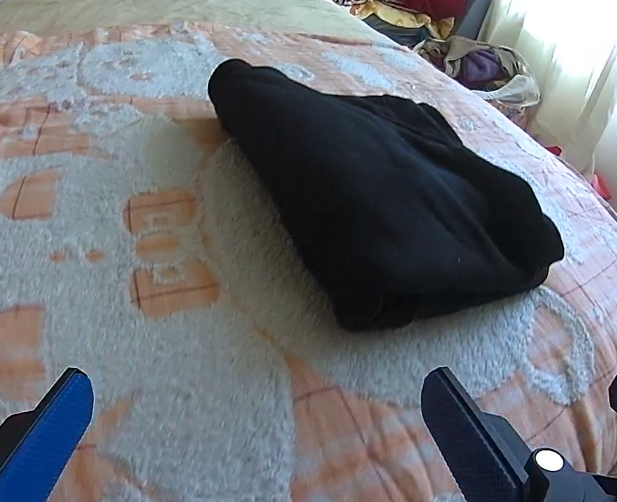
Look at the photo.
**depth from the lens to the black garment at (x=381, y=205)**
roughly 20.3 centimetres

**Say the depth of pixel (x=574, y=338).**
roughly 26.5 centimetres

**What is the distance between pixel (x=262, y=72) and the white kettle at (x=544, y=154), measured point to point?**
The camera can't see the white kettle from here.

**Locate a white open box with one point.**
I can't find the white open box in this picture.

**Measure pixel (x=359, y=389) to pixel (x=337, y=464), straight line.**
roughly 4.0 centimetres

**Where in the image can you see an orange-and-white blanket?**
(x=3, y=264)

